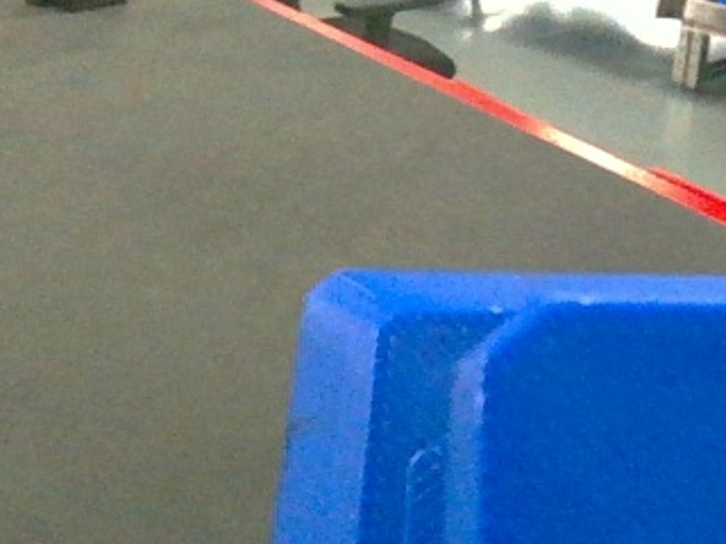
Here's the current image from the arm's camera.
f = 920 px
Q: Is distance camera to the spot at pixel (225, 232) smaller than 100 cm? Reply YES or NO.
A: YES
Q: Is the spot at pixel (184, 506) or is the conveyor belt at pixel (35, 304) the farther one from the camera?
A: conveyor belt at pixel (35, 304)
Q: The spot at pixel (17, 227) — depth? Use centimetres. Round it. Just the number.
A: 66
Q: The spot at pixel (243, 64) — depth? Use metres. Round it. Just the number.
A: 0.98
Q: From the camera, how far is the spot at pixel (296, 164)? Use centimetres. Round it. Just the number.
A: 74
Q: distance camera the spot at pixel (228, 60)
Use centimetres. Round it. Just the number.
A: 99
